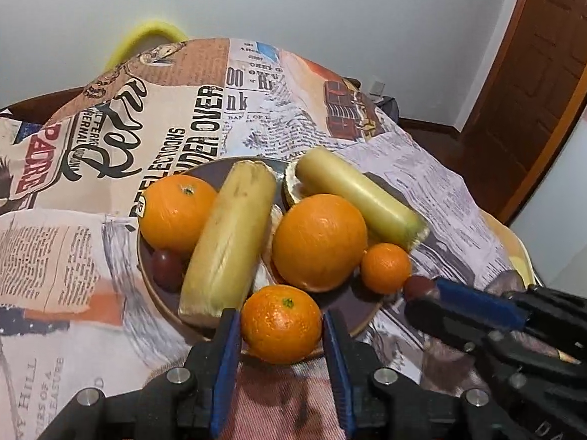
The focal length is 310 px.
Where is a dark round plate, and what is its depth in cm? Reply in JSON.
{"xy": [359, 304], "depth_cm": 21.0}
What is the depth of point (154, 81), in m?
0.436
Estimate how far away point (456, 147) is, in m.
1.978
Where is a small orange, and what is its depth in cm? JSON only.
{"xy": [281, 320], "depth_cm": 11.0}
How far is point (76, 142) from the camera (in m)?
0.309
